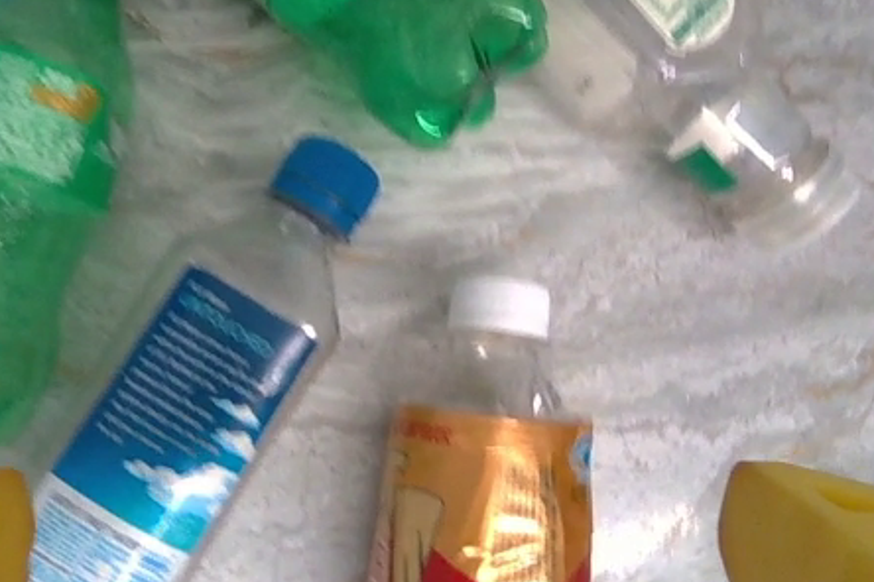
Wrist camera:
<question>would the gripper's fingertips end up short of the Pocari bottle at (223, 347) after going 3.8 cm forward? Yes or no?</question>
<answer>Yes</answer>
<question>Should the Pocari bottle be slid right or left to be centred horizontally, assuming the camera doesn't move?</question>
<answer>right</answer>
